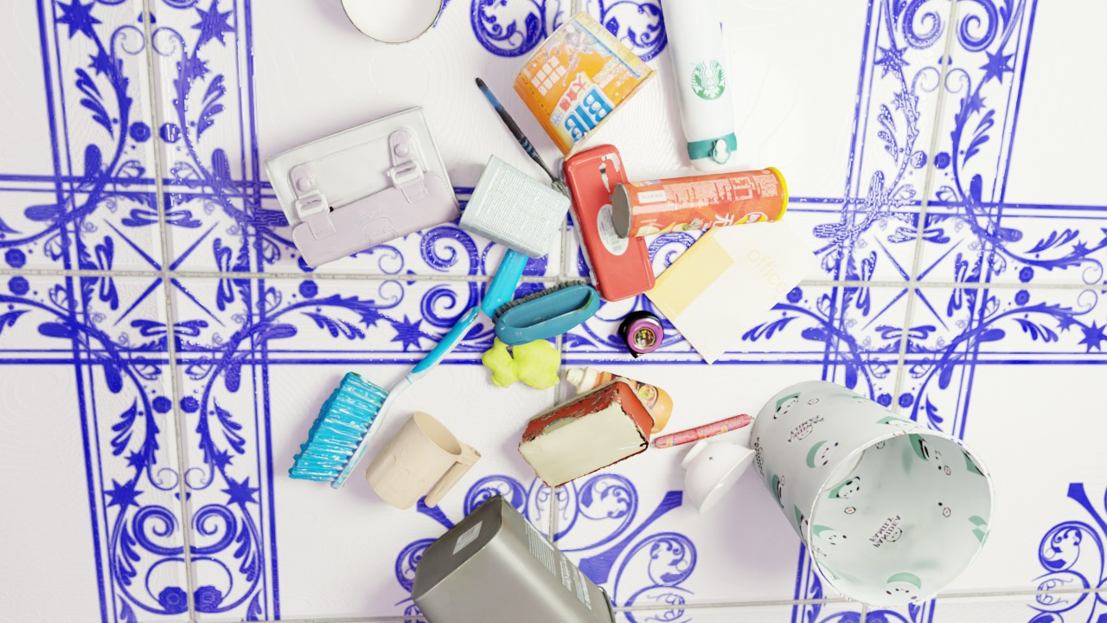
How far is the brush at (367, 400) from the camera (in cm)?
103.8
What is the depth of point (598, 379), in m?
1.042
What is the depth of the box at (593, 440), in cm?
103.8
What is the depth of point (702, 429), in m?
1.114
